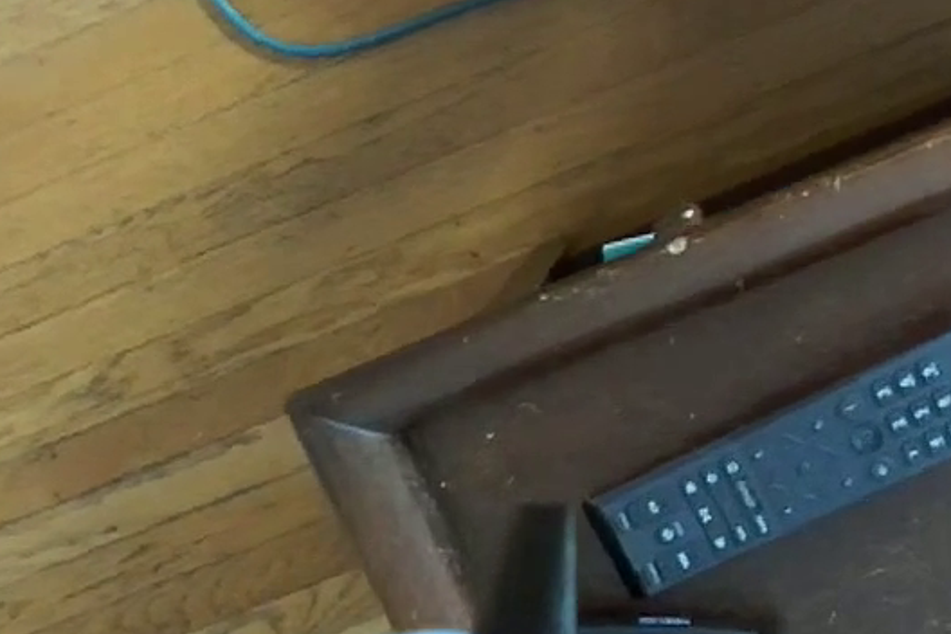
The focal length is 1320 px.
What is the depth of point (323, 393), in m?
0.49
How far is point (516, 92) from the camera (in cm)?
114.9
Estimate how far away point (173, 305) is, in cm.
119.3
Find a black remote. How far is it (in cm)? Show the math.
Pixel: (948, 395)
Endpoints: (794, 406), (841, 508)
Apparent size = √((841 − 794)² + (508 − 406)²) = 112 px
Real size ≈ 4.5 cm
Distance from the camera = focal length × real size / apparent size = 1320 × 4.5 / 112 = 53.0 cm
